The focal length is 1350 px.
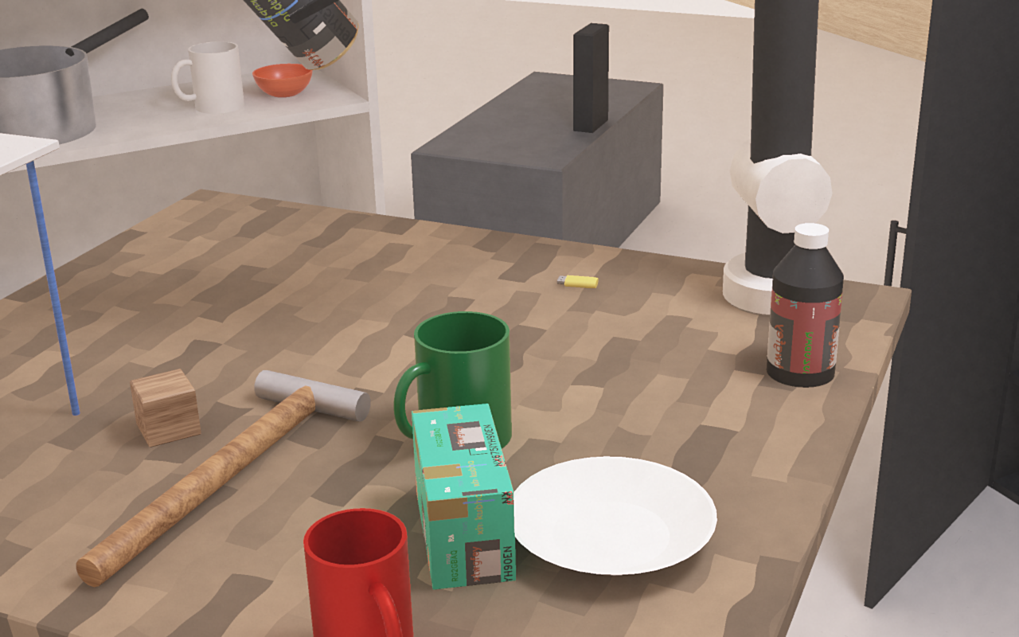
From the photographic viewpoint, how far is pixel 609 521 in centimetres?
106.5

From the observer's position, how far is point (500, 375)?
3.755ft

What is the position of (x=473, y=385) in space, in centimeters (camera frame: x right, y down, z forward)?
(-3.0, 5.6, 113.2)

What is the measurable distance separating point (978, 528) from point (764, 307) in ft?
3.470

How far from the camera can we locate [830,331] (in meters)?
1.245

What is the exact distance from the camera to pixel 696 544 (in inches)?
39.56

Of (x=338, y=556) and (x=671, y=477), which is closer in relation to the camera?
(x=338, y=556)

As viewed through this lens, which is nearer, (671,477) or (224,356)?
(671,477)

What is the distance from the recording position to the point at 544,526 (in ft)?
3.459

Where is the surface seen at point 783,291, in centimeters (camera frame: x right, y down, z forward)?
(25.1, -2.4, 123.5)

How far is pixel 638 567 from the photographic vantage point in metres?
1.004

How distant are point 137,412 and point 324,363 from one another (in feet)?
0.651

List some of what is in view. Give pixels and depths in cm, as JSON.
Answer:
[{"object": "plate", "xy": [613, 515], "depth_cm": 107.2}, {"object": "mug", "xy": [460, 369], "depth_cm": 112.4}]

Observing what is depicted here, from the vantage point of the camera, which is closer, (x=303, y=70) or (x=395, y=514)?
(x=395, y=514)

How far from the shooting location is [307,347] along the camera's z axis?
1.362m

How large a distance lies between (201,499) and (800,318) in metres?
0.555

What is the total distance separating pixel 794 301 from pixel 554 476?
0.298 metres

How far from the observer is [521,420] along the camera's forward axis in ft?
3.999
